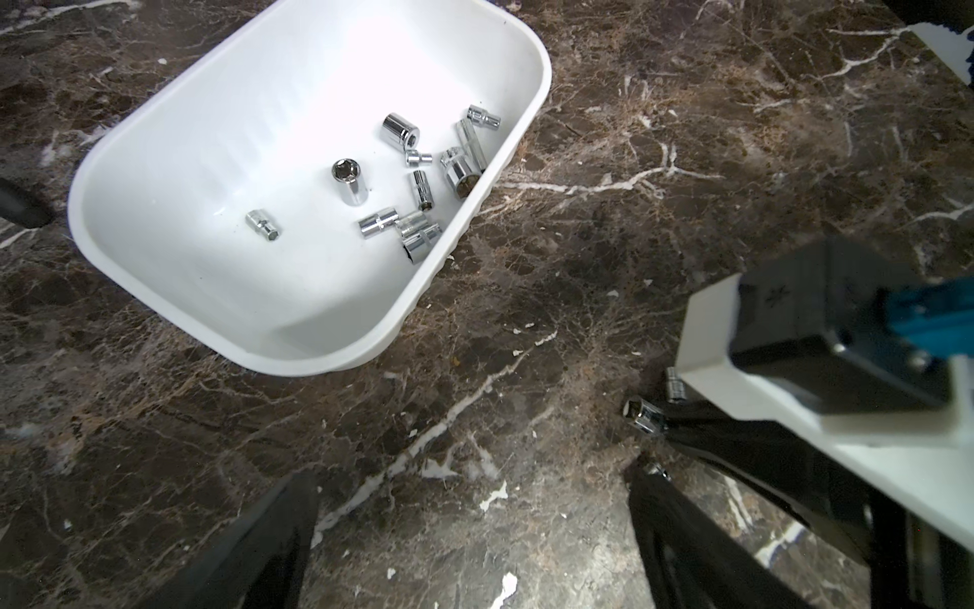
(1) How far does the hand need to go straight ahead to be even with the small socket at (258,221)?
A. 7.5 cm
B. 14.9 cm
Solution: B
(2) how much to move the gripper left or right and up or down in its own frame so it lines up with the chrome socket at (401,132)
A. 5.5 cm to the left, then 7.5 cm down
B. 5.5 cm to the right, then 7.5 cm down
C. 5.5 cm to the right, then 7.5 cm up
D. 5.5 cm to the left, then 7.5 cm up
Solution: D
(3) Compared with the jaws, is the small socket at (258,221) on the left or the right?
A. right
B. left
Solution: B
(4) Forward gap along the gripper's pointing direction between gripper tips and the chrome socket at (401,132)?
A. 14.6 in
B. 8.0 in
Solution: B
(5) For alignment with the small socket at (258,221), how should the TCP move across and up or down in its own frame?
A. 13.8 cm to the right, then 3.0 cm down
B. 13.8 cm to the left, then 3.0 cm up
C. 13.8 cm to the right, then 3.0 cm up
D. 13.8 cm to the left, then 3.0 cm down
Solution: B
